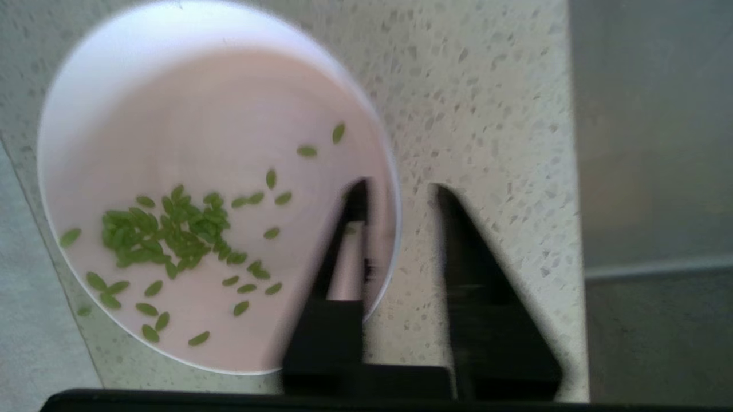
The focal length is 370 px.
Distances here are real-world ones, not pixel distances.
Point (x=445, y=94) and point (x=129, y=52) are 0.122 meters apart.
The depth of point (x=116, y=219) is 0.151 meters.
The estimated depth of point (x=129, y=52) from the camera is 0.133 meters.
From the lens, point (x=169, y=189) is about 0.165 meters away.
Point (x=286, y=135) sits 0.165 meters from the camera.
